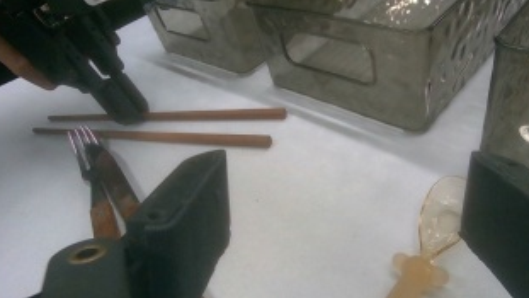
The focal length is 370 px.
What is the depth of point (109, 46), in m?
0.312
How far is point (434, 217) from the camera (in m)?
0.204
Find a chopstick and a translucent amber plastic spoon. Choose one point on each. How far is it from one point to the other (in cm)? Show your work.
Chopstick: pixel (232, 140), depth ≈ 28.2 cm
Translucent amber plastic spoon: pixel (424, 276), depth ≈ 17.2 cm
Difference in the image plane ≈ 13.1 cm
Depth difference = 28.2 - 17.2 = 11.0 cm
Total distance = sqrt(difference in the image plane^2 + depth difference^2) = sqrt(13.1^2 + 11.0^2) = 17.1 cm
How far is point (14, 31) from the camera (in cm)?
25.1
